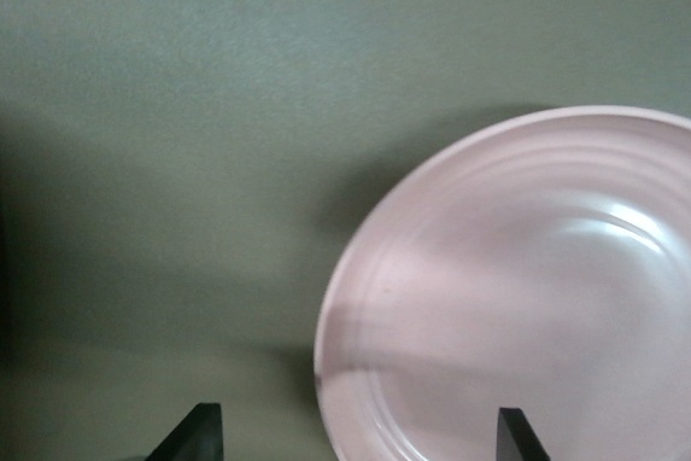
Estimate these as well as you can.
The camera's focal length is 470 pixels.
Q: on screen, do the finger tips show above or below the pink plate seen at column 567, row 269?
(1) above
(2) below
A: (2) below
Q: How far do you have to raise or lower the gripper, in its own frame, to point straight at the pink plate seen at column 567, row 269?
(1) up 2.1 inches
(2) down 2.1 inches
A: (1) up 2.1 inches
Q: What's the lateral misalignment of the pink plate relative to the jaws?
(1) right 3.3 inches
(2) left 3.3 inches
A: (1) right 3.3 inches
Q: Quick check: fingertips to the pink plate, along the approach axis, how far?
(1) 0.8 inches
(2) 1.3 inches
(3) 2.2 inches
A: (2) 1.3 inches
